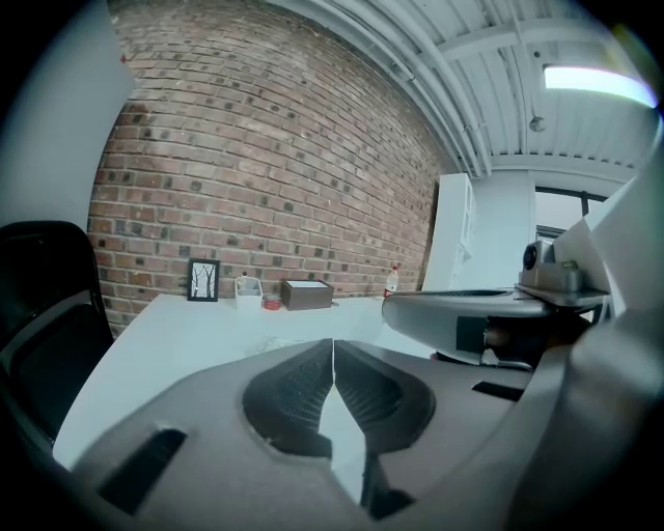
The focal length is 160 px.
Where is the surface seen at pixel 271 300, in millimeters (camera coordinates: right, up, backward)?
(-224, -136, -546)

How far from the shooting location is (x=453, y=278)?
1154 mm

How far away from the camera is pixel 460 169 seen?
1801 millimetres

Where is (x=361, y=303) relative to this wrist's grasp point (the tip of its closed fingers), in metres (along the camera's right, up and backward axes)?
(0.150, -0.163, -0.709)

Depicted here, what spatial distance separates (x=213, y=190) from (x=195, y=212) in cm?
9.9

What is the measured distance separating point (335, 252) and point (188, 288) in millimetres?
651

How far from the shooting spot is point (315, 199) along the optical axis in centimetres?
67.8

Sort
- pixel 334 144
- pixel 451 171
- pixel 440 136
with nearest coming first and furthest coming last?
pixel 334 144, pixel 440 136, pixel 451 171

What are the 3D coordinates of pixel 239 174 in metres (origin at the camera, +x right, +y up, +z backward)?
(-0.345, 0.329, -0.486)

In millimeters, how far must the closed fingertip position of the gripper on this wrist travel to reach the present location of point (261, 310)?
504

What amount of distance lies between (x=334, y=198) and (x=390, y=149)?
61.0 cm

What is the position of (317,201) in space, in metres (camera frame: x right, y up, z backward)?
(-0.065, 0.282, -0.686)

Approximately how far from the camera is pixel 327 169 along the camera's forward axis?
0.68 m

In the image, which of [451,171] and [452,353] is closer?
[452,353]

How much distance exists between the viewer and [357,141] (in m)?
0.73

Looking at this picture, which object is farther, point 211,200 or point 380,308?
point 380,308

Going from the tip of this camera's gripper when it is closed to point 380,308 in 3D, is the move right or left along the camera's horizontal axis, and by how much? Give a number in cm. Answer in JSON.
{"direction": "right", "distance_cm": 24.4}

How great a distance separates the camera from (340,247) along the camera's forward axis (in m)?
0.81

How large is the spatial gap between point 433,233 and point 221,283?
1.73 metres

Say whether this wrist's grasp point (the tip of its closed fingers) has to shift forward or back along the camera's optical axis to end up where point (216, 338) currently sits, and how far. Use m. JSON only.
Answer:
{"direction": "forward", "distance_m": 0.209}

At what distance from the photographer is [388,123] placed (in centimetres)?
83.6

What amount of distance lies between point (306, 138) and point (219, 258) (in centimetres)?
62.8

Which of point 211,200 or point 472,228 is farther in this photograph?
point 472,228

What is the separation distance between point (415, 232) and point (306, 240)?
3.169 ft

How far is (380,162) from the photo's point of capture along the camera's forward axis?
851 mm

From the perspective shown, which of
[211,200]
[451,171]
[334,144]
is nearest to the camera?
[211,200]

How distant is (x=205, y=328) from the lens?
1.112 ft
